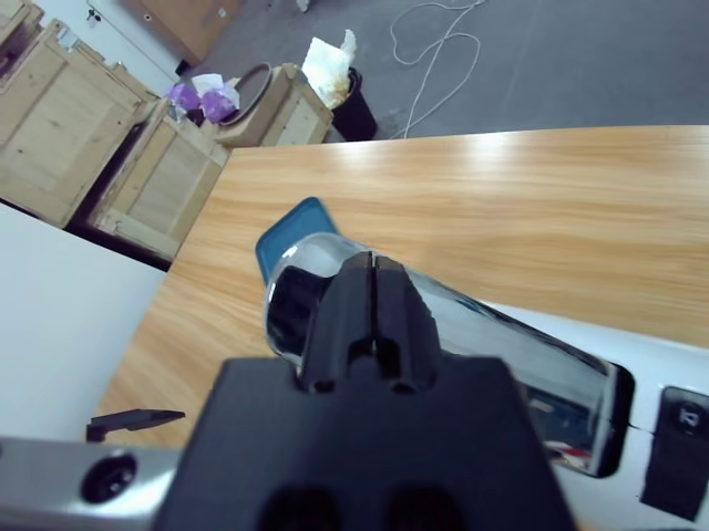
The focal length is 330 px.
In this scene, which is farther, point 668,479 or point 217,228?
point 217,228

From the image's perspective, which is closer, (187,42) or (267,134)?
(267,134)

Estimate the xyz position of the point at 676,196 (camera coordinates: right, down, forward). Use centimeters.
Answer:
(34.0, -9.3, 34.9)

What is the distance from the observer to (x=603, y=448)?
13.8 centimetres

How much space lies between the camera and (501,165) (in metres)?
0.471

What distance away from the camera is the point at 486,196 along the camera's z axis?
1.517 ft

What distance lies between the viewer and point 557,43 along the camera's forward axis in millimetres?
1418

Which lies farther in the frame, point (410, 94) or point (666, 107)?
point (410, 94)

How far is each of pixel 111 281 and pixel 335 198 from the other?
0.560m

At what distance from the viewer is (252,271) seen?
2.133 feet

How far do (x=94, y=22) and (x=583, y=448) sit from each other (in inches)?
172.34

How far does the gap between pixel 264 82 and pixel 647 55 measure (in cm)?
143.7

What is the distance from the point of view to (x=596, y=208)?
1.265 ft

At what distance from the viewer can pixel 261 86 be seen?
44.32 inches

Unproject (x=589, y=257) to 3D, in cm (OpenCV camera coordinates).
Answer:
(25.5, -2.7, 37.0)

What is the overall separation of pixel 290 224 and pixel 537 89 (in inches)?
52.86

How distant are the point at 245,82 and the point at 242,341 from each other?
42.37 inches

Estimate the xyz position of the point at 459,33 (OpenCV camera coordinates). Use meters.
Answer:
(0.509, -1.327, 1.744)

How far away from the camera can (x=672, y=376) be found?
0.447 ft

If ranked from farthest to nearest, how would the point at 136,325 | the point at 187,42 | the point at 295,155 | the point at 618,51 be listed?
the point at 187,42, the point at 618,51, the point at 136,325, the point at 295,155

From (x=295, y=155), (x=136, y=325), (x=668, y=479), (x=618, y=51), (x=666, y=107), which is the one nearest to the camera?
(x=668, y=479)

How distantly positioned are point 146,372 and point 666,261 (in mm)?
876

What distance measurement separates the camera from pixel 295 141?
1.267 metres
